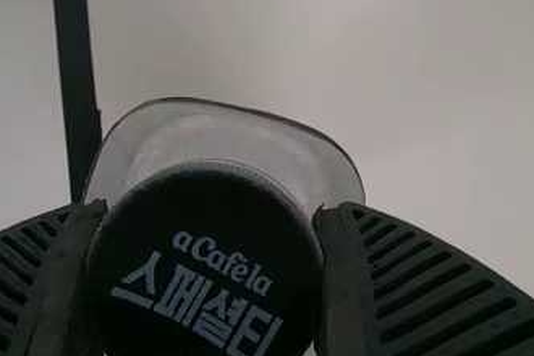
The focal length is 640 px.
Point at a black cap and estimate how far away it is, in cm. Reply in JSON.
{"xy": [204, 261], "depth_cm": 9.8}
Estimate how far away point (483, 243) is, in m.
0.345
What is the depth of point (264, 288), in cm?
9.9
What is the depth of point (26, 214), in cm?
33.6
